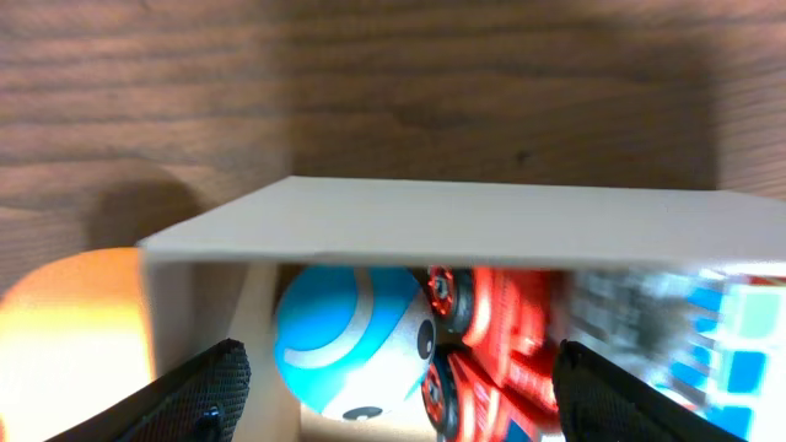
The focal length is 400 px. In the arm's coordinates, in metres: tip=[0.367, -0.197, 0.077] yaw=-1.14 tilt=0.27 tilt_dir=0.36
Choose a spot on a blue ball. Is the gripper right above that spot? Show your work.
Blue ball: at (356, 333)
Where the gripper would land: (391, 320)
Gap right in the picture ≈ -0.010 m
Gap up in the picture ≈ -0.003 m
Picture right, in the arm's axes = (cos(yaw), sin(yaw)) = (cos(-1.14), sin(-1.14)) = (0.418, -0.909)
Picture up, in the arm's axes = (-sin(yaw), cos(yaw)) = (0.909, 0.418)
Move = gap right · picture right + gap up · picture up = -0.010 · (0.418, -0.909) + (-0.003) · (0.909, 0.418) = (-0.007, 0.008) m
Target = tip + move = (0.367, -0.197) + (-0.007, 0.008) = (0.360, -0.189) m
Length of the move = √((-0.007)² + 0.008²) = 0.011 m
Lined up (within 0.02 m)? 0.011 < 0.02, so yes
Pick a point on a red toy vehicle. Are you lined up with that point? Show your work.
Red toy vehicle: at (489, 311)
Where the gripper would land: (391, 320)
Gap right in the picture ≈ 0.034 m
Gap up in the picture ≈ -0.003 m
Picture right, in the arm's axes = (cos(yaw), sin(yaw)) = (cos(-1.14), sin(-1.14)) = (0.418, -0.909)
Picture up, in the arm's axes = (-sin(yaw), cos(yaw)) = (0.909, 0.418)
Move = gap right · picture right + gap up · picture up = 0.034 · (0.418, -0.909) + (-0.003) · (0.909, 0.418) = (0.011, -0.032) m
Target = tip + move = (0.367, -0.197) + (0.011, -0.032) = (0.378, -0.229) m
Length of the move = √(0.011² + (-0.032)²) = 0.034 m
Lined up (within 0.02 m)? 0.034 ≥ 0.02, so no
